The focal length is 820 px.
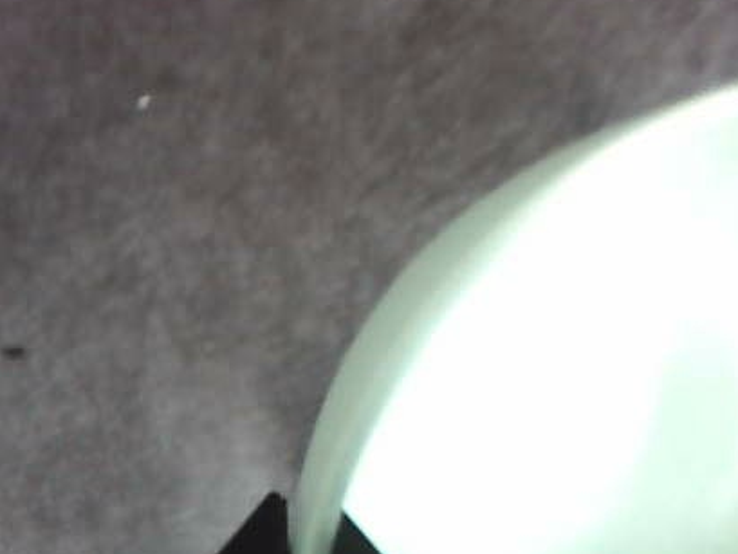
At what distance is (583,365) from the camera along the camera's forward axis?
156 millimetres

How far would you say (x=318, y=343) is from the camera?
0.15 metres

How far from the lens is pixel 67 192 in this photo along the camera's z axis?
0.14m

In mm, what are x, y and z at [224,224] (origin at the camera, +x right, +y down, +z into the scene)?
(-25, -9, 143)

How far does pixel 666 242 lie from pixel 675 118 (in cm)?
4.2

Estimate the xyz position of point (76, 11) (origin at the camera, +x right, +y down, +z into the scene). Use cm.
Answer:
(-4.7, -4.3, 13.1)

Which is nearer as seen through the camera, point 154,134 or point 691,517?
point 154,134

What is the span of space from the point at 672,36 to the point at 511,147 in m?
0.04

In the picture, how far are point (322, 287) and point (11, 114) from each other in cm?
6.0

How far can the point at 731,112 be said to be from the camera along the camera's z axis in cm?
10.6

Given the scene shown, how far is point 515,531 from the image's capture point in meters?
0.15

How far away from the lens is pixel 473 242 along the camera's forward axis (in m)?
0.14

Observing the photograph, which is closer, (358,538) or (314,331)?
(358,538)

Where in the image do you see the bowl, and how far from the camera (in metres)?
(612, 430), 0.160 metres

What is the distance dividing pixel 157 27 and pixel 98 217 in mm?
33

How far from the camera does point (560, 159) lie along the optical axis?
0.397ft

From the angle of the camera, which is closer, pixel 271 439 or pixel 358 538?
pixel 358 538

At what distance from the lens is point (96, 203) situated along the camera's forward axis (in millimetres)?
137
